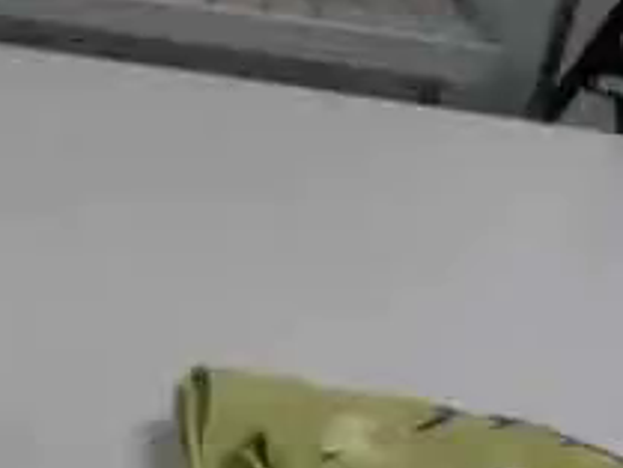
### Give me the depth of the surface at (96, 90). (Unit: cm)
52.7 cm

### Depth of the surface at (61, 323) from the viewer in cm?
31.5 cm

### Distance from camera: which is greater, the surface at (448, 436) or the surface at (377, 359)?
the surface at (377, 359)

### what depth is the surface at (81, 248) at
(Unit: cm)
36.4 cm

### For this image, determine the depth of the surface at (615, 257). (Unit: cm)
44.7 cm

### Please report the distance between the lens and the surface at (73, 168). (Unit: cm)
43.2 cm

